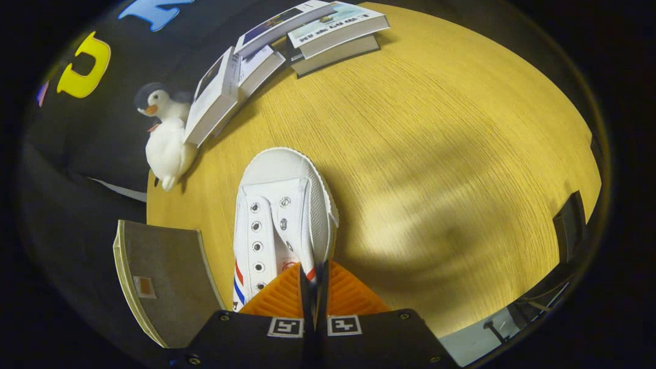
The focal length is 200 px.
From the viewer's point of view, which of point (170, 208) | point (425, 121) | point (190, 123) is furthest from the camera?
point (170, 208)

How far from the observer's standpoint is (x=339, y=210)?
22.5cm

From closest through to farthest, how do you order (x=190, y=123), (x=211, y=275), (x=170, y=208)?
(x=211, y=275) < (x=190, y=123) < (x=170, y=208)

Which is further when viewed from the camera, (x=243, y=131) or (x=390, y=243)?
(x=243, y=131)

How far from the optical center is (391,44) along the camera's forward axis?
236 millimetres

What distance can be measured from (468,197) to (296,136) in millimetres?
235

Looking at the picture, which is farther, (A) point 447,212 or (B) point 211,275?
(B) point 211,275

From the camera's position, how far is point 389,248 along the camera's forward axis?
19.2cm

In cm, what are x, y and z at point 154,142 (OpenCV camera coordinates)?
(-40.3, -11.5, 33.4)

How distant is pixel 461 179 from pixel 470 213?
0.040 metres

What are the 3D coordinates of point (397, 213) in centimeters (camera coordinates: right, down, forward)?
(7.1, 3.3, 19.6)

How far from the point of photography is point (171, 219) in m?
0.436

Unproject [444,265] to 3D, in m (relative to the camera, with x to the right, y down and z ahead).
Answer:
(0.118, 0.091, 0.161)

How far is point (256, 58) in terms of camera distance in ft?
1.031

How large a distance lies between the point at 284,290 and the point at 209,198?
0.326m

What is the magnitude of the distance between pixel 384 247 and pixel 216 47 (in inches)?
29.25

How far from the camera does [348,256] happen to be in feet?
0.684

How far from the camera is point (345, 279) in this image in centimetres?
11.6

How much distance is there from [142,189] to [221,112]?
3.290ft

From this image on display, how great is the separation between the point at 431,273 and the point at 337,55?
0.363 meters

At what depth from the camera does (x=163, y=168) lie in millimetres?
351

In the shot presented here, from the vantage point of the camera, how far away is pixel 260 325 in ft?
0.199

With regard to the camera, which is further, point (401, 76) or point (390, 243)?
point (401, 76)
